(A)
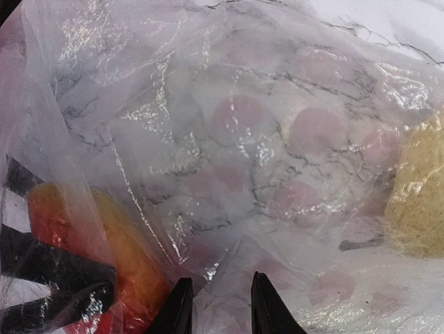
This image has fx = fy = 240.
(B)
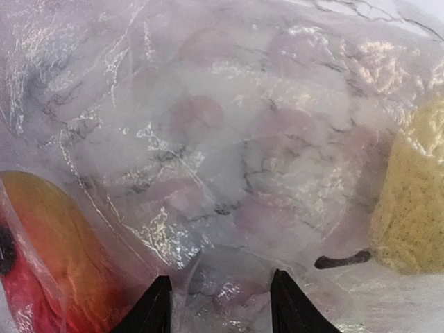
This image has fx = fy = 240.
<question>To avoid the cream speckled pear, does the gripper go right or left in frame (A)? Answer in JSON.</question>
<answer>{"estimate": "left"}</answer>
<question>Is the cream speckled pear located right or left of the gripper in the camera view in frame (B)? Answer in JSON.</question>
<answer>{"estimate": "right"}</answer>
